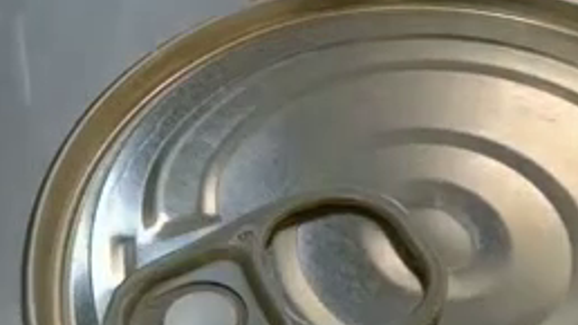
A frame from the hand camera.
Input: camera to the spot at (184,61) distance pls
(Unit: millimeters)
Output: That's 93 millimeters.
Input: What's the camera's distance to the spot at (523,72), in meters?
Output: Estimated at 0.094 meters.
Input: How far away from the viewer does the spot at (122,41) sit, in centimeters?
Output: About 36.7 centimeters from the camera.
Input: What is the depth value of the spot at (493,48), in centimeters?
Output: That's 9.6 centimeters.
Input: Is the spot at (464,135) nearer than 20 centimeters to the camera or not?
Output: yes
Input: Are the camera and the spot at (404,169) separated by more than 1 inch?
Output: yes
